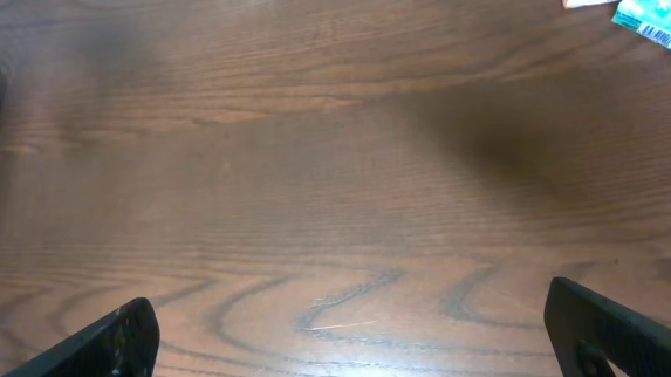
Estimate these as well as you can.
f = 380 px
Pixel (321,224) — depth?
1. 386 mm
2. 191 mm
=> 1. 386 mm
Pixel (529,269) — depth?
1. 131 mm
2. 326 mm
3. 207 mm
4. 513 mm
=> 2. 326 mm
Pixel (396,144) — depth?
1. 210 mm
2. 387 mm
=> 2. 387 mm
Pixel (659,12) — depth?
1. 322 mm
2. 683 mm
3. 1450 mm
=> 1. 322 mm
